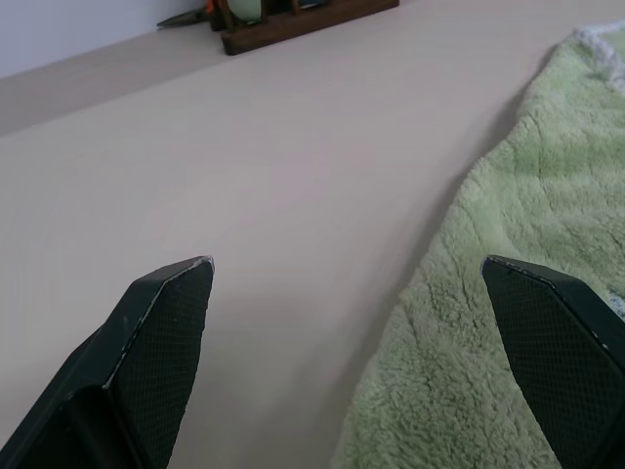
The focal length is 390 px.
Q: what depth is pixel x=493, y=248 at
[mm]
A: ~164 millimeters.
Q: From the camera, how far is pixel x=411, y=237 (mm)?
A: ~180 millimeters.
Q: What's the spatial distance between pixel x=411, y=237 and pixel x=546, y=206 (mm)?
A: ~66 millimeters.
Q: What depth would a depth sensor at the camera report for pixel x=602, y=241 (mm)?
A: ~161 millimeters.
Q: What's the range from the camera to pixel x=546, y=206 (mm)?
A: ~180 millimeters.
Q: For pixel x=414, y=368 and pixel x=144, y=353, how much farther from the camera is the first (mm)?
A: ~61 millimeters.
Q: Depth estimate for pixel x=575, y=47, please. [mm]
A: ~292 millimeters.
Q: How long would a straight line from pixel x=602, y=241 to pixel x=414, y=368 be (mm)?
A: ~105 millimeters.
